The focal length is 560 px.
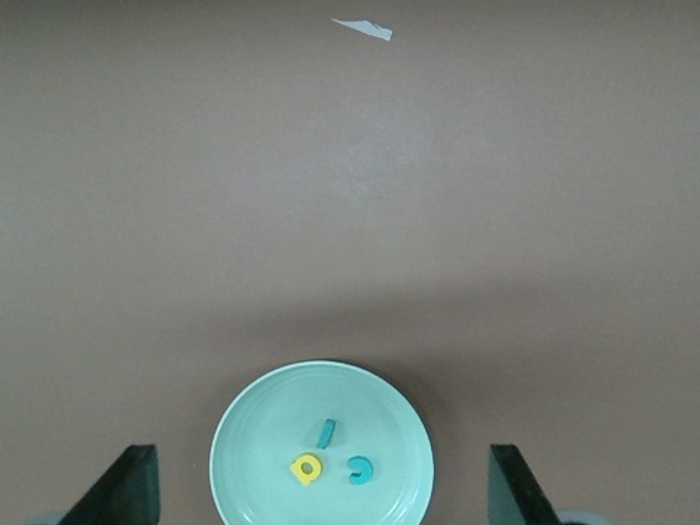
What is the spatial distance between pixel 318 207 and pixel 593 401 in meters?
0.307

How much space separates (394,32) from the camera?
1.616 ft

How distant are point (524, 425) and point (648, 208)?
227 mm

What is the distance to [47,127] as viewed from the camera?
51.1cm

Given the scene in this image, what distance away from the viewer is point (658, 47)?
1.588 ft

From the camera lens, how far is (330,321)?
51.5 cm

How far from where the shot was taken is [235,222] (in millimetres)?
511

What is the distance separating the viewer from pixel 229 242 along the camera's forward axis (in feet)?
1.682

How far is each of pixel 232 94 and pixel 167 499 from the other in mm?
381

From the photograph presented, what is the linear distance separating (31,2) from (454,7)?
38.4 cm

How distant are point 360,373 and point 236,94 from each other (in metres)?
0.273

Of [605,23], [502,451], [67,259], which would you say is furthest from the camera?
[67,259]

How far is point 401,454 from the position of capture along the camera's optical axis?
51.2 cm

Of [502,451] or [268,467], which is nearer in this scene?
[502,451]

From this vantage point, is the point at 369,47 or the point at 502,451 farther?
the point at 369,47

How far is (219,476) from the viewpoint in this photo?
0.506 m

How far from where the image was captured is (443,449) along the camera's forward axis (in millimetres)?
520

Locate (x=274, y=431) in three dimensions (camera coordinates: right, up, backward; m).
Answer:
(-0.069, -0.155, -0.519)

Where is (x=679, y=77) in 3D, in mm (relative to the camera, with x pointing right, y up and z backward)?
(293, 165, -485)

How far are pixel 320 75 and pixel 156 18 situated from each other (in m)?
0.157

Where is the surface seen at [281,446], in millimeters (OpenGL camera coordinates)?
(-63, -168, -520)

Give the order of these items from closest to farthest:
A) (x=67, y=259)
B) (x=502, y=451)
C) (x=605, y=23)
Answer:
(x=502, y=451), (x=605, y=23), (x=67, y=259)
